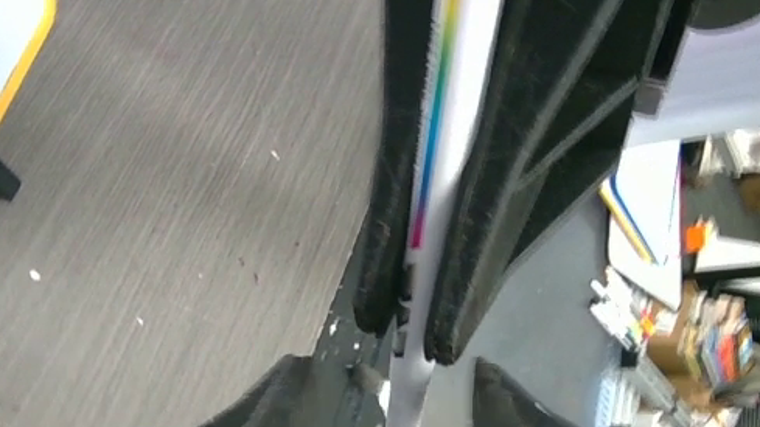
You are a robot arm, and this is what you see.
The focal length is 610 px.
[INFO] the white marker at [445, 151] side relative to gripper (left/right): right
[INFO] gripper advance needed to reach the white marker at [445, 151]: 1.1 centimeters
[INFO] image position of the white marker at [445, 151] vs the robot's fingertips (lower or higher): higher
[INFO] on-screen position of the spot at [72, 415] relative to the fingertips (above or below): below
